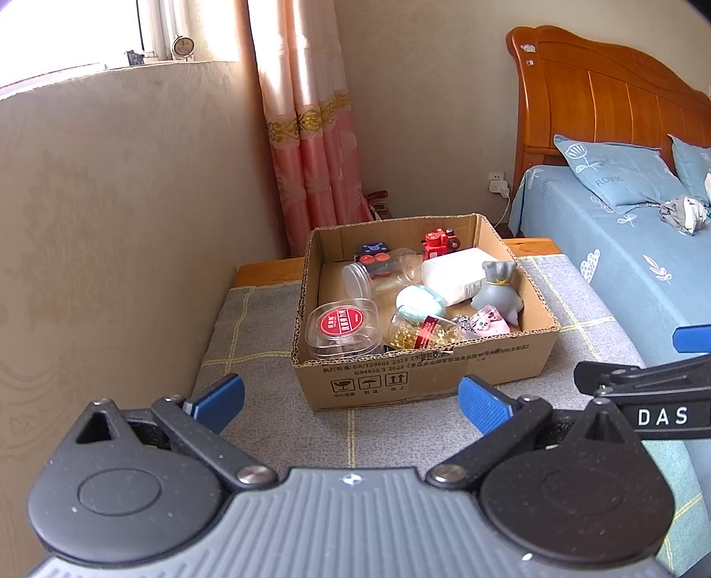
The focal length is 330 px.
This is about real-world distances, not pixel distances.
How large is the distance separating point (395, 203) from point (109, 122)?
53.67 inches

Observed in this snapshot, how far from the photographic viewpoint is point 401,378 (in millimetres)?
292

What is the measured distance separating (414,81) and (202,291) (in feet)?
3.977

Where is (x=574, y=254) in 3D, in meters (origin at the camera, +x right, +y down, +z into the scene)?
(0.716, -0.144, 0.884)

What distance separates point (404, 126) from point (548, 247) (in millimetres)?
989

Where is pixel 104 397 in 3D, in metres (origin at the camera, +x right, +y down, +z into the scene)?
(-0.208, 0.083, 0.213)

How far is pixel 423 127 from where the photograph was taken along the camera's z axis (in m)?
1.251

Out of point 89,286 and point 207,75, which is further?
point 207,75

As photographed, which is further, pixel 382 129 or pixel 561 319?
pixel 382 129

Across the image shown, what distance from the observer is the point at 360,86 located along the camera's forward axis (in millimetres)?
1144

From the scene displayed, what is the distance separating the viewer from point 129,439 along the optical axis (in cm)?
6.5

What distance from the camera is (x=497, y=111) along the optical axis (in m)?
1.176

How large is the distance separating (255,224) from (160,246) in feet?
1.142

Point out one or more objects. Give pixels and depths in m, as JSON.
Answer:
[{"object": "pink toy", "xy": [489, 322], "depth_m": 0.331}, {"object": "grey figurine", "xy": [497, 287], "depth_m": 0.344}, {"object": "red toy engine", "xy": [440, 242], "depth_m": 0.439}, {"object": "white box", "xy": [457, 271], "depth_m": 0.384}, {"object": "pink curtain", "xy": [311, 147], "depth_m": 0.674}, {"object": "grey checked bench cushion", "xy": [266, 391], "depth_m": 0.345}]

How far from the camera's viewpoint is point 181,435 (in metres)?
0.071

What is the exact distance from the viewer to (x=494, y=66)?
1.046m

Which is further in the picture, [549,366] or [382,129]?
[382,129]

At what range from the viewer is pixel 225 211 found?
1.685 ft
